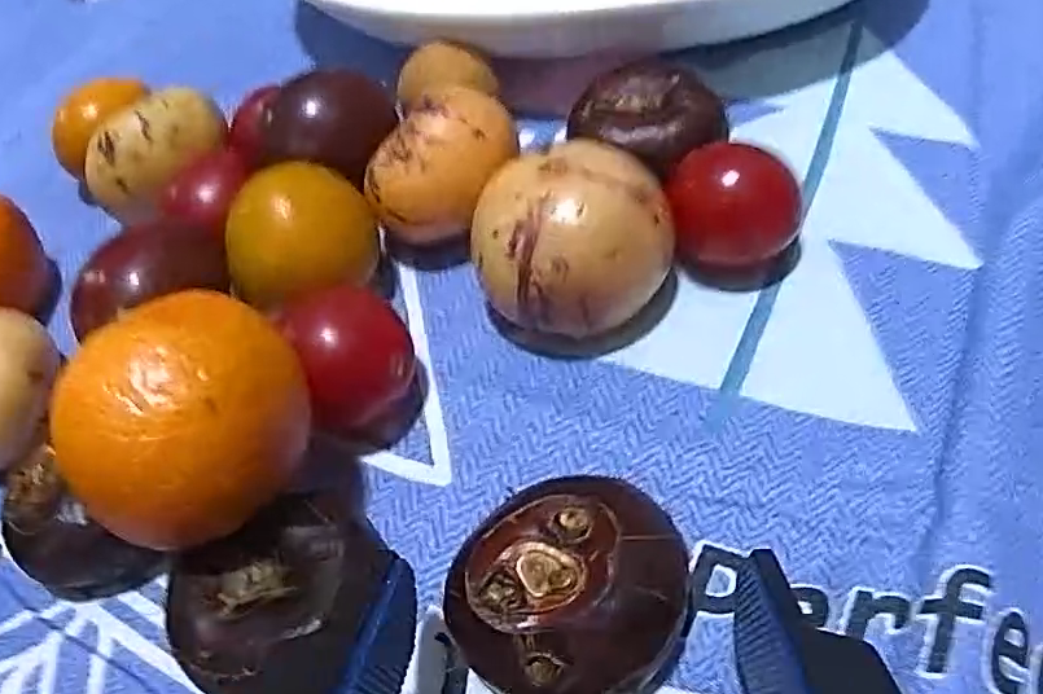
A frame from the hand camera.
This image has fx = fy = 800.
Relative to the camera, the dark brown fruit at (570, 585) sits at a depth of 11.9 centimetres.
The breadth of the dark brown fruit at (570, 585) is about 4.0 centimetres.
